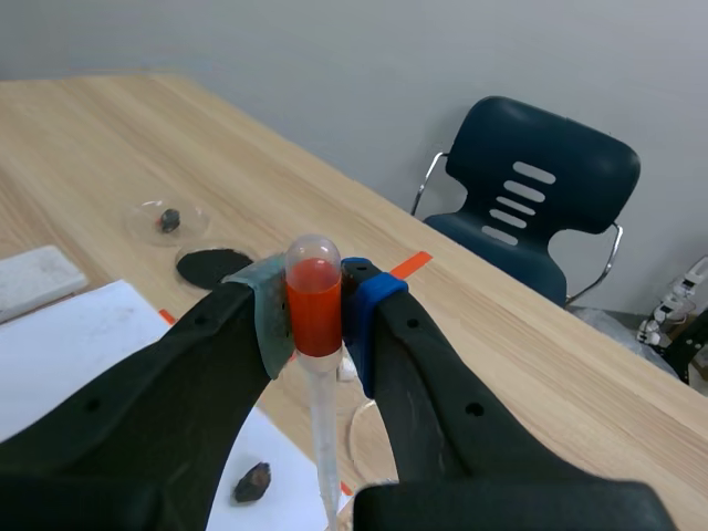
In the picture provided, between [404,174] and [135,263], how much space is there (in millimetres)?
993

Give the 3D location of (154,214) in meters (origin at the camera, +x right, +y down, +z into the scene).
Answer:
(-0.250, -0.059, 0.521)

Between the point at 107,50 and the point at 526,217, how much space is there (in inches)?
46.62

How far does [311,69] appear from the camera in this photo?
113.5 cm

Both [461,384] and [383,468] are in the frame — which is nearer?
[461,384]

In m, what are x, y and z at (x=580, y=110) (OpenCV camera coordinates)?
(0.604, -0.421, 1.180)

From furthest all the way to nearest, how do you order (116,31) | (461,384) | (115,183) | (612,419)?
(116,31) → (115,183) → (612,419) → (461,384)

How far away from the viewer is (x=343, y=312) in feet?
0.351

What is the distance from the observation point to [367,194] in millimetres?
687

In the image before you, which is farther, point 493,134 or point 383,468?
point 493,134

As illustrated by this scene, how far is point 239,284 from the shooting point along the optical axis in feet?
0.299

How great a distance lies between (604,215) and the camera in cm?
107.8

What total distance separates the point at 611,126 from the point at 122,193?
4.096ft

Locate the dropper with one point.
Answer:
(314,260)

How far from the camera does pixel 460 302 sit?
1.760 feet

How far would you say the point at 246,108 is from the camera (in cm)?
120.9

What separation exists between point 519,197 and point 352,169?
49.7 centimetres

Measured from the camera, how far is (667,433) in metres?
0.455
